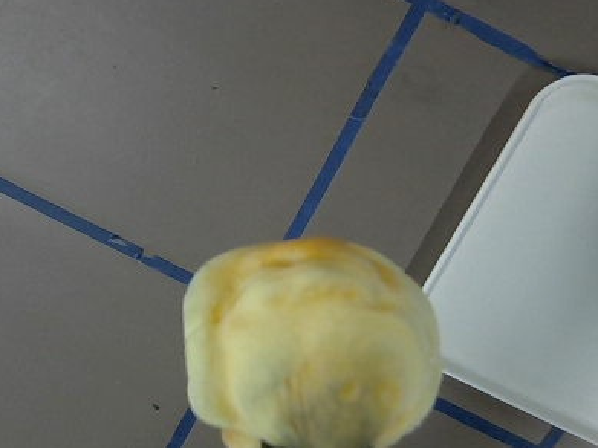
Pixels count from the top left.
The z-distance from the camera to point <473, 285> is 49.3 cm.
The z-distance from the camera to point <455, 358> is 50.7 cm.
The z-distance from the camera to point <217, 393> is 15.8 cm.
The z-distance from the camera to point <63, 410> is 52.7 cm.
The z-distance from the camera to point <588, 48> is 45.2 cm.
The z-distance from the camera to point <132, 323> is 50.8 cm.
